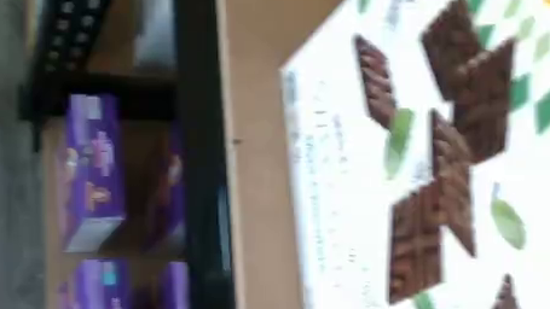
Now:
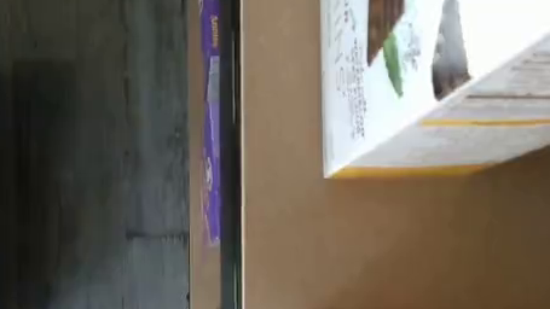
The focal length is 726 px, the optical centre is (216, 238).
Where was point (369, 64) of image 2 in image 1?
[390, 304]
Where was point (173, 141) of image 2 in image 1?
[25, 292]
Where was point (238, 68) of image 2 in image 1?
[234, 281]
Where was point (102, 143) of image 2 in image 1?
out of view
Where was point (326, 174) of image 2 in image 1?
out of view
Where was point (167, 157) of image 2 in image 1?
[19, 308]
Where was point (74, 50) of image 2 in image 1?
out of view
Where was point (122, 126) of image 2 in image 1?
out of view
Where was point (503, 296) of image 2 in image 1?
out of view
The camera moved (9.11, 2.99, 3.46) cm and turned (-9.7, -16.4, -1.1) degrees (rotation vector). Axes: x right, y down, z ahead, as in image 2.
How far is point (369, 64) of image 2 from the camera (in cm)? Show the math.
Match in image 1: (390, 304)
Lens distortion: small
Without the rotation = (390, 304) rotated by (9.7, 16.4, 1.1) degrees = (633, 186)
Shift in x = 633 - 369 = 264 px
Pixels from centre = 633 - 216 = 417 px
Depth = (focal length × move right - pixels from centre × move ahead) / shift = (726 × 9.11 - 417 × 3.46) / 264 = (6613.86 - 1442.82) / 264 = 5171.04 / 264 = 19.6 cm
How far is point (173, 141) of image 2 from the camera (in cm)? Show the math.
Match in image 1: (25, 292)
Lens distortion: small
Without the rotation = (25, 292) rotated by (9.7, 16.4, 1.1) degrees = (238, 167)
Shift in x = 238 - 173 = 65 px
Pixels from centre = 238 - 216 = 22 px
Depth = (focal length × move right - pixels from centre × move ahead) / shift = (726 × 9.11 - 22 × 3.46) / 65 = (6613.86 - 76.12) / 65 = 6537.74 / 65 = 100.6 cm
